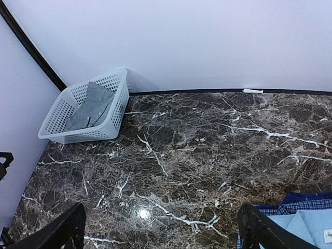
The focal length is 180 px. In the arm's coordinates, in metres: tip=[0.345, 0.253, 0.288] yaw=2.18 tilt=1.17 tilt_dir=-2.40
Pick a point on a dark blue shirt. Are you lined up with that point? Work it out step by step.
Dark blue shirt: at (306, 199)
Going straight down, the gripper lands at: (206, 237)
Offset right in the image ≈ 0.207 m
Offset up in the image ≈ 0.025 m
Image right, in the arm's axes = (cos(yaw), sin(yaw)) = (cos(2.18), sin(2.18)) = (-0.572, 0.820)
Image up, in the arm's axes = (-sin(yaw), cos(yaw)) = (-0.820, -0.572)
Move = offset right · image right + offset up · image up = 0.207 · (-0.572, 0.820) + 0.025 · (-0.820, -0.572) = (-0.139, 0.155) m
New position = tip + move = (0.345, 0.253) + (-0.139, 0.155) = (0.206, 0.408) m
Distance to move = √((-0.139)² + 0.155²) = 0.208 m
Lined up (within 0.02 m)? 0.208 ≥ 0.02, so no
